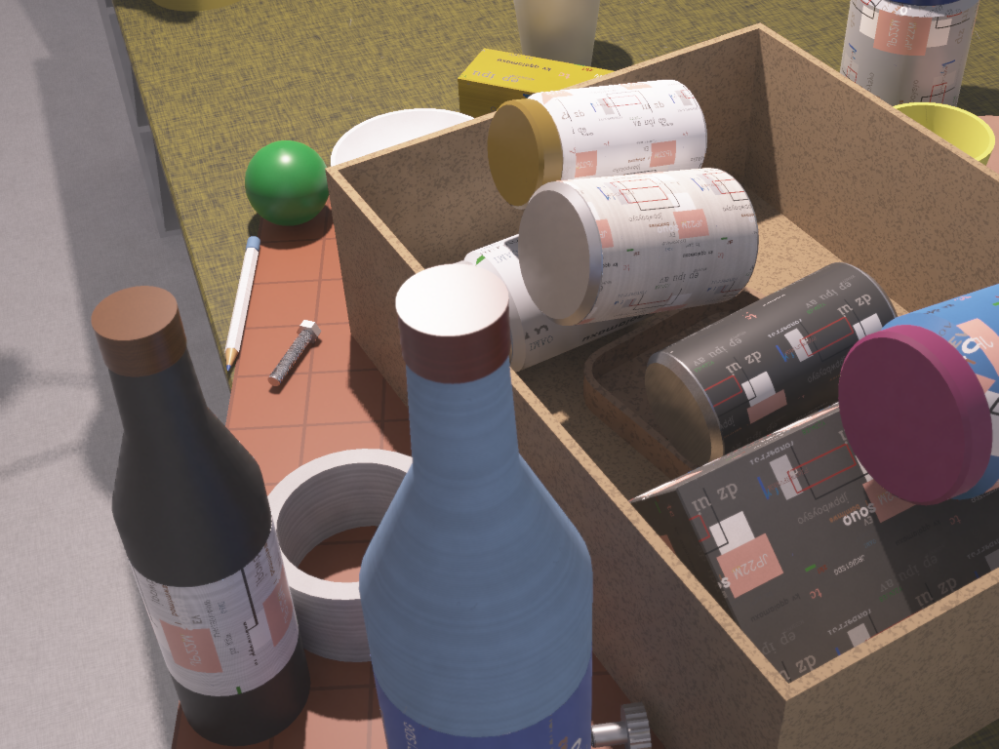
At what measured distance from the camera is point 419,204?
766mm

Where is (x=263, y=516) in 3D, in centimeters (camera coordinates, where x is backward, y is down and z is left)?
(-52.7, 5.7, 9.5)

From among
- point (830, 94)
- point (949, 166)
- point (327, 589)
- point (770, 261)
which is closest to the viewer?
point (327, 589)

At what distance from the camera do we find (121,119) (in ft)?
8.532

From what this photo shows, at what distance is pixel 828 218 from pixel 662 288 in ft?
0.688

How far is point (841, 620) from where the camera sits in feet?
1.829

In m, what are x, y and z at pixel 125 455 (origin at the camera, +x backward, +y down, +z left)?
(-0.495, 0.031, 0.141)

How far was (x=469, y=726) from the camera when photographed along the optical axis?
16.46 inches

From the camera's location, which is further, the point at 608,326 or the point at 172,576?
the point at 608,326

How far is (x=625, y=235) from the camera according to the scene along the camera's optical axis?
64.8 cm

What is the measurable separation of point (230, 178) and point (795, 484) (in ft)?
1.723

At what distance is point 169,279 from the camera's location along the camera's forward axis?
2.211 meters

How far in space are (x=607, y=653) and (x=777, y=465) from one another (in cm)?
12.2

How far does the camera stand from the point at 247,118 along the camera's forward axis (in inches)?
39.25

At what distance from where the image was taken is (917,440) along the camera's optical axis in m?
0.528

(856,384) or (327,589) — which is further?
(327,589)

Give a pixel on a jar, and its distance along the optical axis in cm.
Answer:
[594, 136], 69.1 cm

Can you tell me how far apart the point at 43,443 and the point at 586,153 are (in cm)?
145.2
